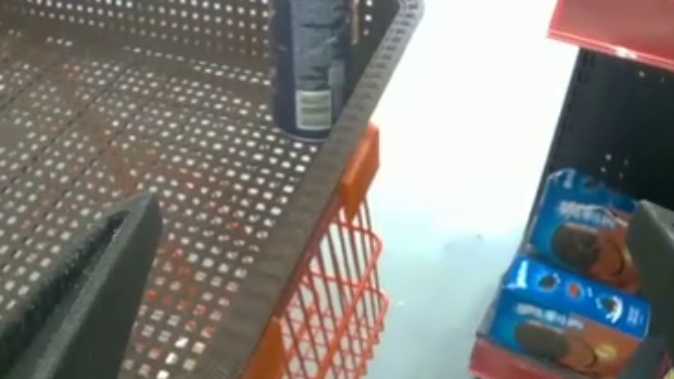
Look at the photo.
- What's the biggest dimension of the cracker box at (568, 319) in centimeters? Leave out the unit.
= 12.9
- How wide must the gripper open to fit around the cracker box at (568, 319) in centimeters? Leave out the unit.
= 9.1
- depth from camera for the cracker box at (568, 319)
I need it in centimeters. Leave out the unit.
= 56.4
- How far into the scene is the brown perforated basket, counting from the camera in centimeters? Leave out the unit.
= 50.1
